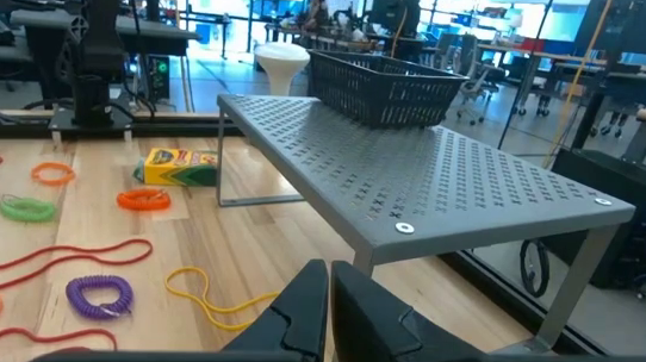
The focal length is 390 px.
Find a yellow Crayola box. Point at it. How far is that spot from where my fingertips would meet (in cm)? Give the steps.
Where the fingertips would meet: pixel (334, 274), depth ≈ 10.9 cm
Yellow Crayola box: pixel (174, 166), depth ≈ 51.7 cm
Forward = object depth - fingertip depth = 51.7 - 10.9 = 40.8 cm
Right of the fingertips ≈ -17.5 cm
Down from the fingertips ≈ -7.5 cm
Straight-line distance = √(forward² + right² + down²) = √(40.8² + (-17.5)² + (-7.5)²) = 45.0 cm
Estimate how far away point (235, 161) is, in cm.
63.8
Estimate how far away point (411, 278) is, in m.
0.396
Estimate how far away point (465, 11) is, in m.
3.957
